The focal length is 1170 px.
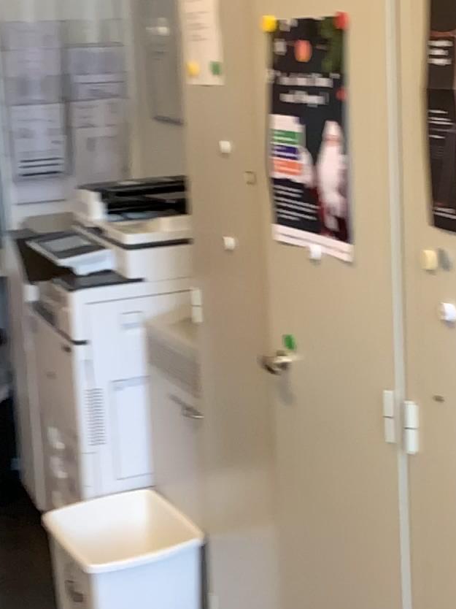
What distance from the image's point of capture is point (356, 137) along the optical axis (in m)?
1.99

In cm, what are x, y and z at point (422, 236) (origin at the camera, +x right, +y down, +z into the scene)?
(31, -11, 184)

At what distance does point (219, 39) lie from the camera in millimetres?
2561

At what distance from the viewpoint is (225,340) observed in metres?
2.76

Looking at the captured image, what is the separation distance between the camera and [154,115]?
458 centimetres

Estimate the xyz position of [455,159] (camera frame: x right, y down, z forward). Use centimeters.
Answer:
(34, -22, 173)

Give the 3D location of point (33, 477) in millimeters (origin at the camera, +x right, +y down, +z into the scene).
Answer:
(-673, 598, 4118)

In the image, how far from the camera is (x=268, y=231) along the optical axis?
241 centimetres

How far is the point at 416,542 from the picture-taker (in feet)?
6.55

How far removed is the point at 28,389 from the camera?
4.10m

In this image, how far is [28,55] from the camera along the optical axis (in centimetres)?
452

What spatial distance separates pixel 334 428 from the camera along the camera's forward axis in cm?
222
